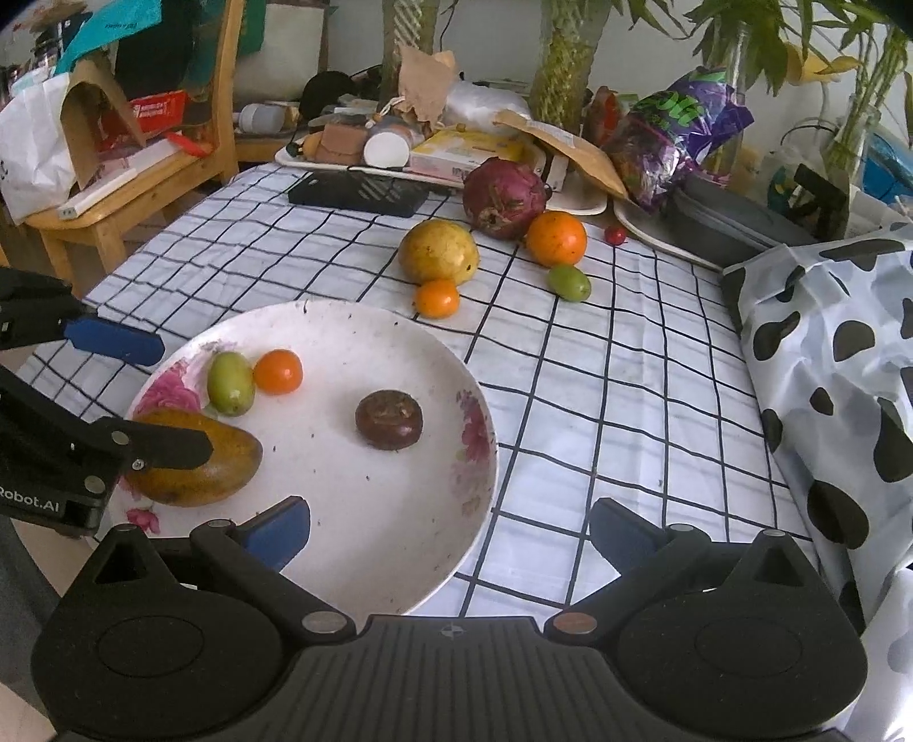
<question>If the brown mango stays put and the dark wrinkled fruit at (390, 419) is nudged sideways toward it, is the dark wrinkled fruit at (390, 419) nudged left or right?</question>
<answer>left</answer>
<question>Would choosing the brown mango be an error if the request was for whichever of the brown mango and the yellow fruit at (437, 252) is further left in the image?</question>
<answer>no</answer>
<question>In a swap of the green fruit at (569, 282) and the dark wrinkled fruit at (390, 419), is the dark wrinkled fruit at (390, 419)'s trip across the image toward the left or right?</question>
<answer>right</answer>
